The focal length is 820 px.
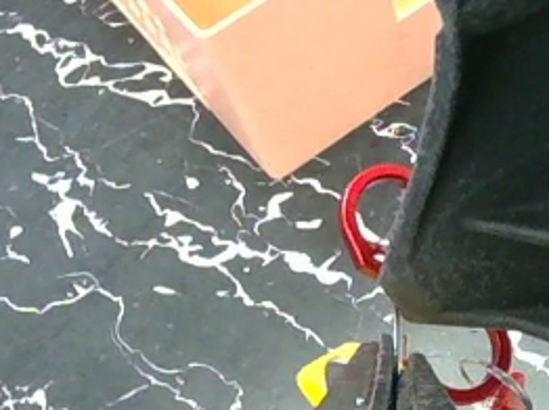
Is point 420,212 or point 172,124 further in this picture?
point 172,124

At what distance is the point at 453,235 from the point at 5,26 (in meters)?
0.46

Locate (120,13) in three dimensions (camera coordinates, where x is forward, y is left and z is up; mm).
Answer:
(504, 87, 110)

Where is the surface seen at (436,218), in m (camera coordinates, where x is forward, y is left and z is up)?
(0.125, -0.025, -0.002)

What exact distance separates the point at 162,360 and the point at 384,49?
16.6 centimetres

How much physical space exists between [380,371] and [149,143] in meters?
0.31

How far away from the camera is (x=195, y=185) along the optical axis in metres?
0.40

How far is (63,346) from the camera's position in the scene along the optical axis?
1.204 feet

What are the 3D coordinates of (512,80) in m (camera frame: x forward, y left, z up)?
(0.094, -0.028, 0.015)

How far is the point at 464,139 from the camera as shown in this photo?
0.11m

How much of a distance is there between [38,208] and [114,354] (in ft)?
0.34

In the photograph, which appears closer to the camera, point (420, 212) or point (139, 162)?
point (420, 212)

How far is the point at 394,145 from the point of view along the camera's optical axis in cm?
37.6

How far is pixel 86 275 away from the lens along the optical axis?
0.39 metres

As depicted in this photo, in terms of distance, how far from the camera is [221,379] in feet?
1.09

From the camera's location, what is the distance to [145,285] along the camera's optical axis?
1.225 ft

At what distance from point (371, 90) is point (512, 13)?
0.30m

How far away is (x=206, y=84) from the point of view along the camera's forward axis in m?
0.38

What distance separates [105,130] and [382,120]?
14.7 cm

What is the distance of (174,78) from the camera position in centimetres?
45.4
